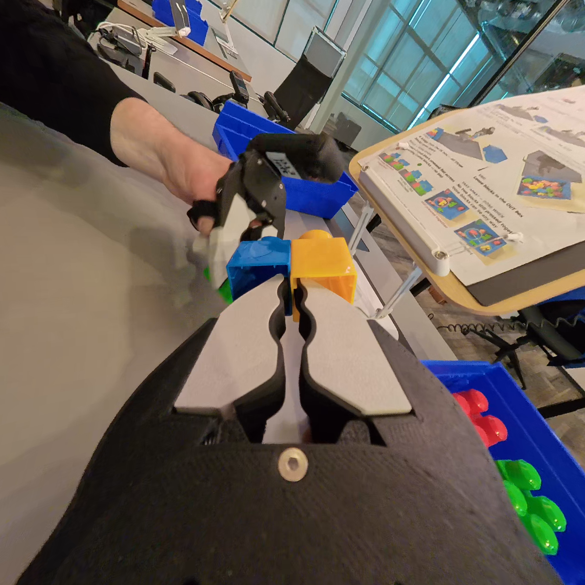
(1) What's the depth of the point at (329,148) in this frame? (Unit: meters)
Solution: 0.219
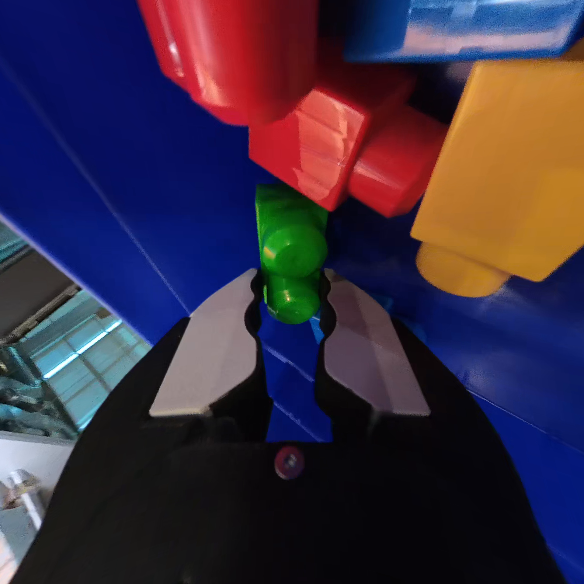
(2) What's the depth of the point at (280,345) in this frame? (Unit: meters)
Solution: 0.182
